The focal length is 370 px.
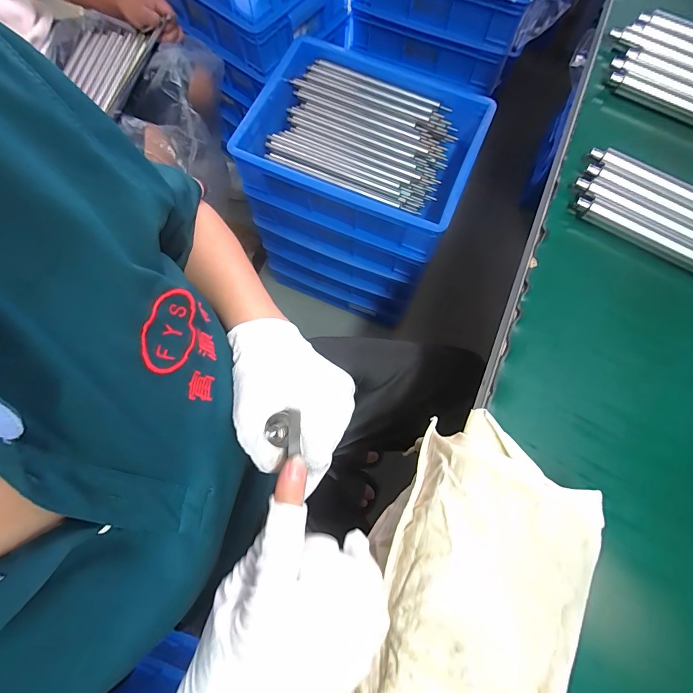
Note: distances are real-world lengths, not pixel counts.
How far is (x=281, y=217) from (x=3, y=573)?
0.759m

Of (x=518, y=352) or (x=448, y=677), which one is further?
(x=518, y=352)

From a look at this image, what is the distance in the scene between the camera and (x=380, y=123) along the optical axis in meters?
0.689

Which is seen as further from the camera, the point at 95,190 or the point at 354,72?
the point at 354,72

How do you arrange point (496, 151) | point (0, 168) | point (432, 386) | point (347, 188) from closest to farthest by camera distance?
point (0, 168) → point (432, 386) → point (347, 188) → point (496, 151)

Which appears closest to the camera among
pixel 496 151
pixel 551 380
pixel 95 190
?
pixel 95 190

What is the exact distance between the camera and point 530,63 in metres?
1.284

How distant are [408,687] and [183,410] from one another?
228 mm

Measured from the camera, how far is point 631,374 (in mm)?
312

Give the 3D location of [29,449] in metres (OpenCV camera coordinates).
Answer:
(-0.130, 0.042, 0.151)

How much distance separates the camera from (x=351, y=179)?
0.650 m

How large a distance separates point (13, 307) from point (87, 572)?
12.5cm

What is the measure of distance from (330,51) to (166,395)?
0.773m

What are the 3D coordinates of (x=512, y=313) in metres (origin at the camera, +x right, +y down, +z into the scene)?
(0.143, -0.028, 0.316)

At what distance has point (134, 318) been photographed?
0.188 m

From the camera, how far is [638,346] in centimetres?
31.9

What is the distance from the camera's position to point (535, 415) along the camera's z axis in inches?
11.64

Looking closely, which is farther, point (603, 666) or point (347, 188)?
point (347, 188)

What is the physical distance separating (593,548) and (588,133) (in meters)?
0.434

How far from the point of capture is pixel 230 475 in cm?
23.6

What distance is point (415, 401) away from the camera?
0.463m

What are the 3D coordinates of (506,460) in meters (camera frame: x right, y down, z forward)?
(0.117, 0.084, 0.270)

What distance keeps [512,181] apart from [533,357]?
3.185ft
